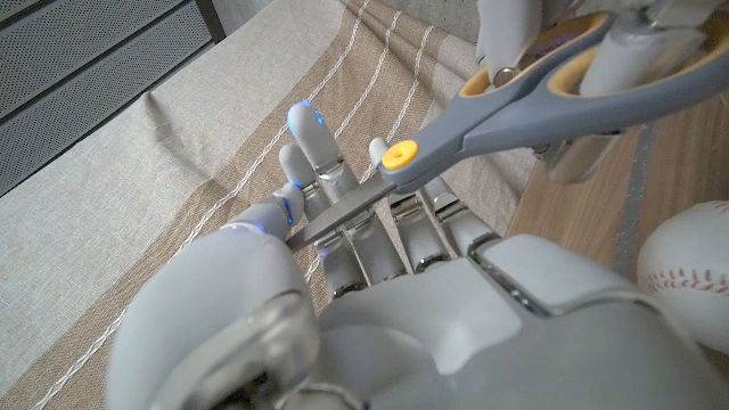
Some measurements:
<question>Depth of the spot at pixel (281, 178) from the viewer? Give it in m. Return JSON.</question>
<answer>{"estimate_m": 0.535}</answer>
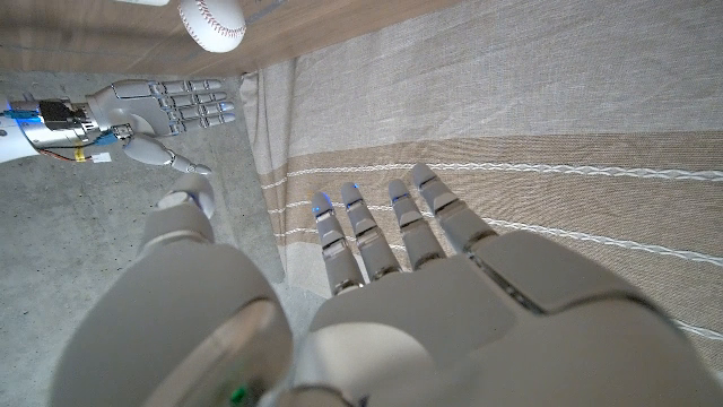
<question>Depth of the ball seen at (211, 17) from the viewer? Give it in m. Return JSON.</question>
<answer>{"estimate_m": 0.295}</answer>
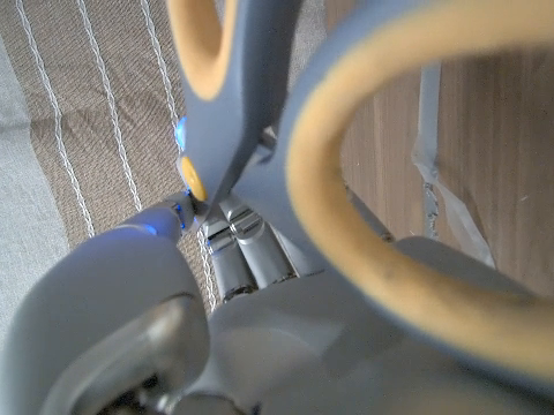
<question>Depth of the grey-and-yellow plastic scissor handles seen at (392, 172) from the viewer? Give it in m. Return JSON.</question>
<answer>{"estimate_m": 0.290}</answer>
